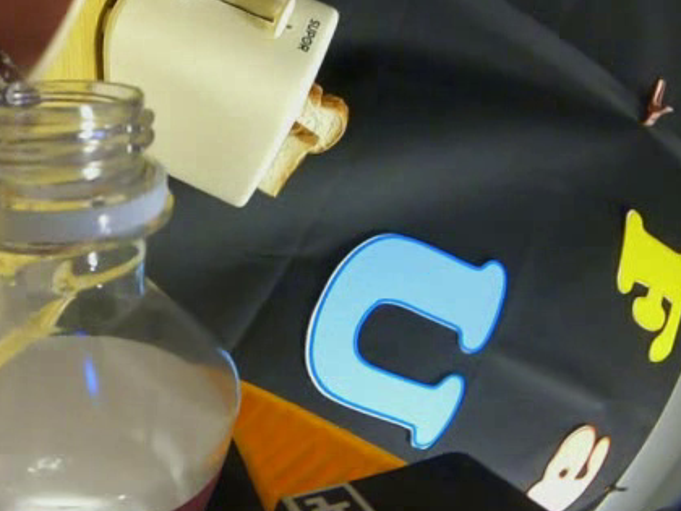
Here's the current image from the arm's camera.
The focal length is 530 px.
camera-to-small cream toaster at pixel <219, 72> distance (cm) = 33.5
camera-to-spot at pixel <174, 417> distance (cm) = 9.0
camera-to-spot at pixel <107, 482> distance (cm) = 8.1
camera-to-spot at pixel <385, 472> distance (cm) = 10.1
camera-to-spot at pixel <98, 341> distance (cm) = 8.3
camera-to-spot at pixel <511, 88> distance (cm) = 101.5
